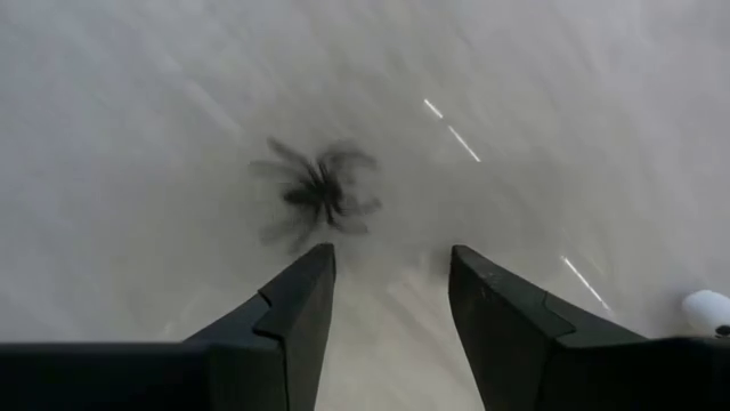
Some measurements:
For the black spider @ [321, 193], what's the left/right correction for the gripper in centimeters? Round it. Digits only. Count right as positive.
-2

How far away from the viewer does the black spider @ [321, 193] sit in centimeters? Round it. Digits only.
10

